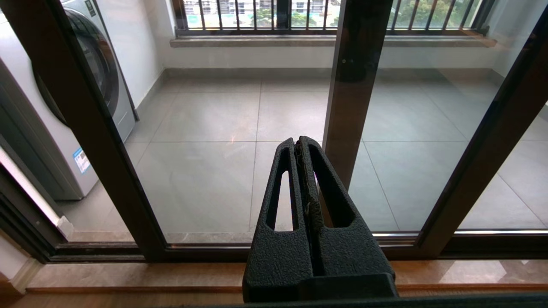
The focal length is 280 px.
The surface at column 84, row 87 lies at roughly 53 centimeters from the camera.
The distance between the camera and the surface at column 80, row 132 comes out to 60 centimeters.
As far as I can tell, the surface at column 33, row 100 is 86 centimeters from the camera.
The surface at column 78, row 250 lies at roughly 99 centimeters from the camera.
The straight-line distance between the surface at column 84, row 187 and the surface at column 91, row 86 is 78 centimeters.
